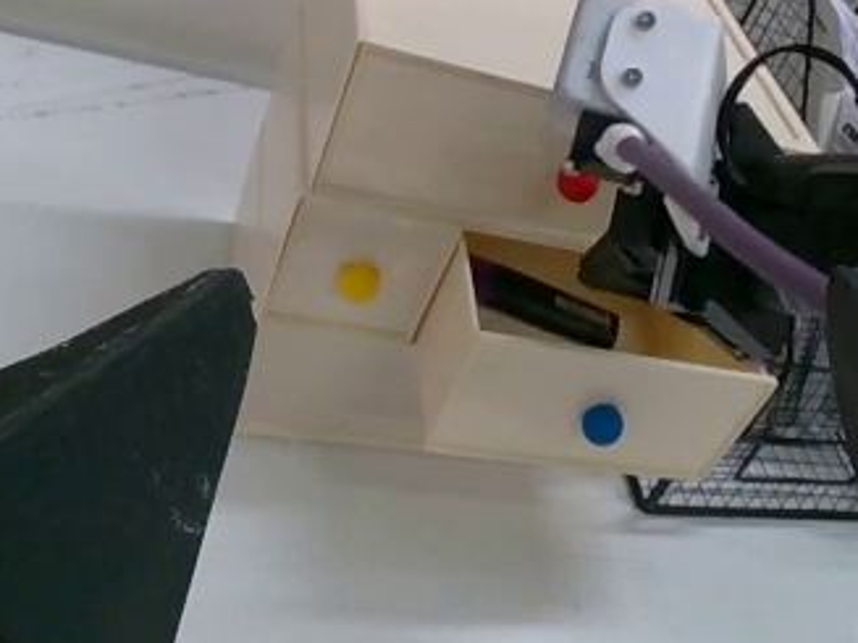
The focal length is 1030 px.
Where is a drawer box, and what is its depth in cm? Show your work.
Pixel: (507, 397)
Endpoints: (418, 336), (767, 394)
Apparent size = sqrt((767 - 418)**2 + (394 - 336)**2) = 354 px
Physical size ~ 16.8 cm
Depth = focal length * physical size / apparent size = 1030 * 16.8 / 354 = 48.9 cm
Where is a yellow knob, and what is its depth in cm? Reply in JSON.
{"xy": [358, 279], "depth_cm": 46.8}
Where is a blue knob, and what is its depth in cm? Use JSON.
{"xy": [602, 423], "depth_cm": 45.9}
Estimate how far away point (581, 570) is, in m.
0.544
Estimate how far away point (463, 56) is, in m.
0.422
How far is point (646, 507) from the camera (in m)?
0.595
